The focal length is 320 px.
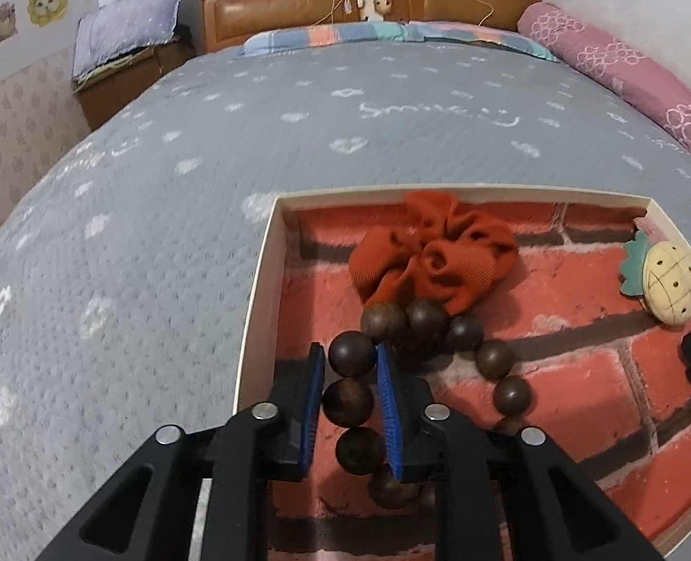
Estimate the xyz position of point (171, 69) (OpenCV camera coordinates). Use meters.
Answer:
(-0.842, -1.008, 1.105)

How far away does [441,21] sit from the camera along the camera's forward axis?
1.091 m

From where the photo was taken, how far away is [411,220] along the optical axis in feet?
0.600

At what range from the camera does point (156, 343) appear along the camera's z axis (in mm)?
167

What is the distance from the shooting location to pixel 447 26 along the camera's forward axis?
950 mm

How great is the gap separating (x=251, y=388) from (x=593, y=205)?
10.55 inches

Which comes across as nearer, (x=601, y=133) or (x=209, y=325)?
(x=209, y=325)

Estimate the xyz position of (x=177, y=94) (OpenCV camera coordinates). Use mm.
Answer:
(-433, -476, 629)

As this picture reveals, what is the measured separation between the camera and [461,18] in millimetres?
1059

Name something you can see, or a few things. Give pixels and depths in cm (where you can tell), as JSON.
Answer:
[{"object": "orange scrunchie", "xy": [431, 260], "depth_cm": 13.2}, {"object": "wooden bead bracelet", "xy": [349, 352]}, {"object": "grey bedspread", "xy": [144, 203], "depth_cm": 27.5}, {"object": "brick-lined tray", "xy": [257, 306], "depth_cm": 14.2}]

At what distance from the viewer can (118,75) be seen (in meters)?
0.996

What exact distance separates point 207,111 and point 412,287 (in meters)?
0.531

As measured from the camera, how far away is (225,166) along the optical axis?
1.002 ft

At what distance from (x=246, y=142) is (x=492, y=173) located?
0.277m

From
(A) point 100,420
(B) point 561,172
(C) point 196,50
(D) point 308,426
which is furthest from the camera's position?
(C) point 196,50

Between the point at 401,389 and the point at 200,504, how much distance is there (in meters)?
0.105

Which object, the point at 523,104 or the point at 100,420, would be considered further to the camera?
the point at 523,104

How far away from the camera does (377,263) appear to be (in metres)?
0.144
